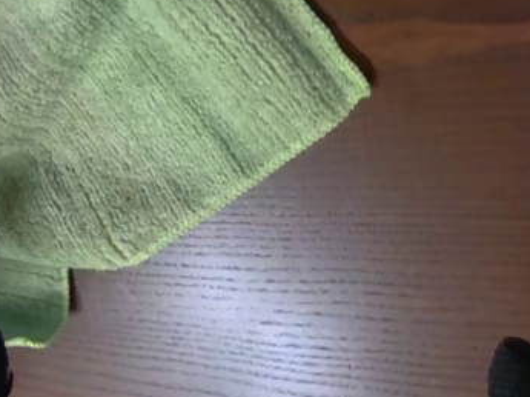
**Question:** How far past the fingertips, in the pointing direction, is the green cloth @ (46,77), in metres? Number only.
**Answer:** 0.146

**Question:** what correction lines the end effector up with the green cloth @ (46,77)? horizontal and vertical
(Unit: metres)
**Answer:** 0.088 left, 0.025 up

